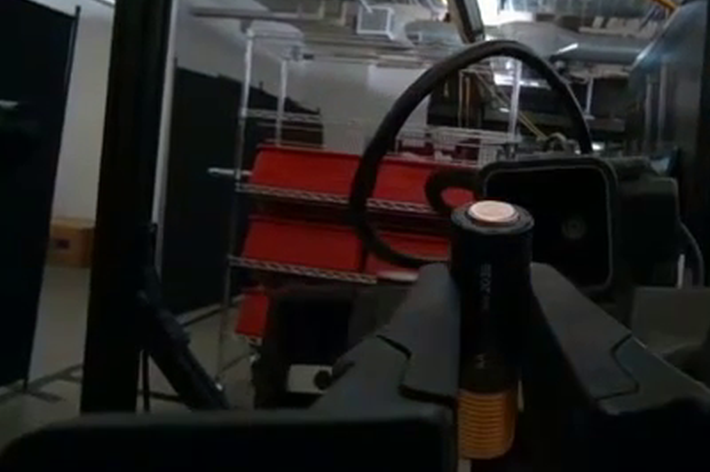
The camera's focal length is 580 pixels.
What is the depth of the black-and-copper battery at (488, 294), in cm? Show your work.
True span ≈ 4.3 cm
Opposite edges: (482, 459), (493, 201)
Span in pixels = sqrt((493 - 482)^2 + (459 - 201)^2) = 258 px
Distance = focal length * true span / span in pixels = 580 * 4.3 / 258 = 9.7 cm
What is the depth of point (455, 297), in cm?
9.1
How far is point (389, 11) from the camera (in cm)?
483.6
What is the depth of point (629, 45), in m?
4.674
